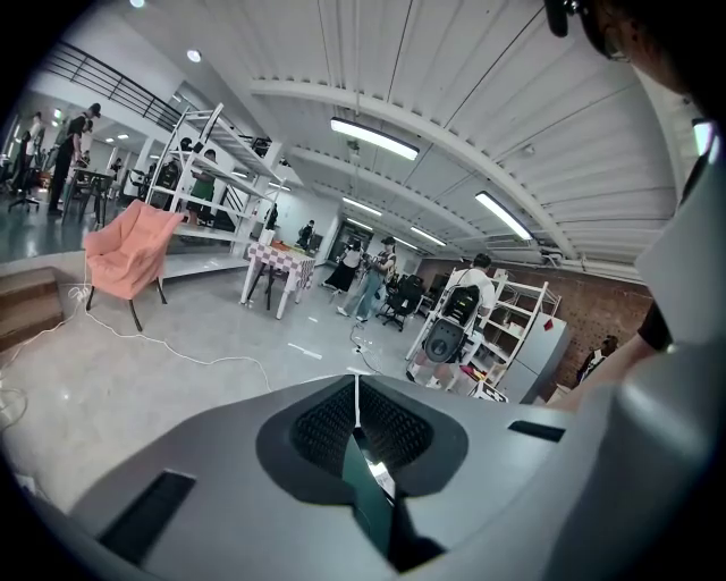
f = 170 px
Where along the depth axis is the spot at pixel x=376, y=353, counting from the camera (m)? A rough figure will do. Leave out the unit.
2.14
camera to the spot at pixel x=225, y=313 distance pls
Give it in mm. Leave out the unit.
1537
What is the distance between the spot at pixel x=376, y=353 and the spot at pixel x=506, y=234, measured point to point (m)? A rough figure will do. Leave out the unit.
3.58
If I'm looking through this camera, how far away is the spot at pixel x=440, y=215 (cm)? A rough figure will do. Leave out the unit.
342
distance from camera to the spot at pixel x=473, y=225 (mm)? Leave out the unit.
3445
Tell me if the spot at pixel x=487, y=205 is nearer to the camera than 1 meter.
No
